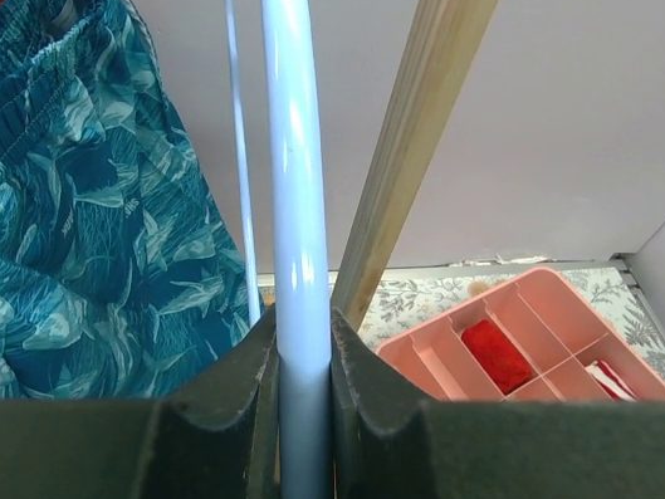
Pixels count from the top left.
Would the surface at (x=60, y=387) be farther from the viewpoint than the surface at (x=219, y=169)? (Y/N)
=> N
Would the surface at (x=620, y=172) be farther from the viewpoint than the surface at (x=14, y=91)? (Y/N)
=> Y
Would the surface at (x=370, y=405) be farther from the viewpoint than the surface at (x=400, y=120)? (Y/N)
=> N
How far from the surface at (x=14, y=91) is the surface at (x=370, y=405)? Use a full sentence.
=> The distance of the surface at (x=370, y=405) from the surface at (x=14, y=91) is about 26.1 cm.
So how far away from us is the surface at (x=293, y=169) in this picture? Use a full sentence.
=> The surface at (x=293, y=169) is at a depth of 10.3 cm.
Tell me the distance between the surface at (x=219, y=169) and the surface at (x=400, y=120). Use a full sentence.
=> A straight line from the surface at (x=219, y=169) to the surface at (x=400, y=120) would be 31.9 cm long.
